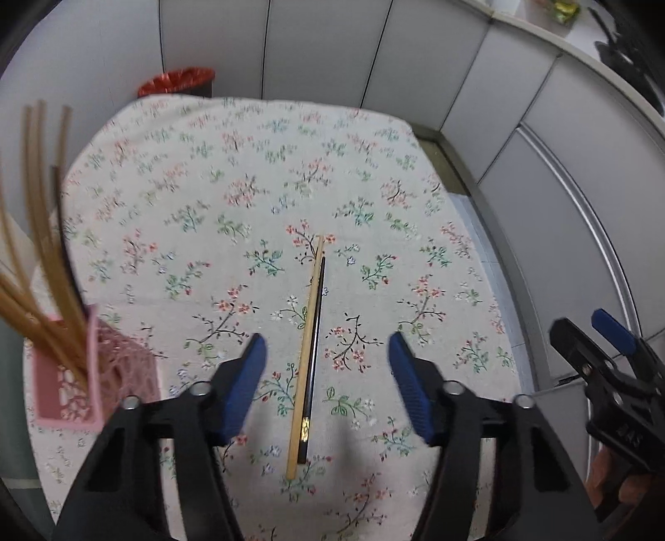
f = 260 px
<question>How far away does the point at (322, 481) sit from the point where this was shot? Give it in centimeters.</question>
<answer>Roughly 16.1 centimeters.</answer>
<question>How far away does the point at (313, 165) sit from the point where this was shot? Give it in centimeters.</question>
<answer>Roughly 33.0 centimeters.</answer>
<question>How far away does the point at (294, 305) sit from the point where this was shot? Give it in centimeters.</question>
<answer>Roughly 23.5 centimeters.</answer>
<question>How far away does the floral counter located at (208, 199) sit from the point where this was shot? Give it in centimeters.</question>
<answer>Roughly 27.5 centimeters.</answer>
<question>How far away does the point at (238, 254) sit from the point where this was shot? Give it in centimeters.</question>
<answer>Roughly 25.0 centimeters.</answer>
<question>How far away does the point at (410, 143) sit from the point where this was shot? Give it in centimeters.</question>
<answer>Roughly 40.6 centimeters.</answer>
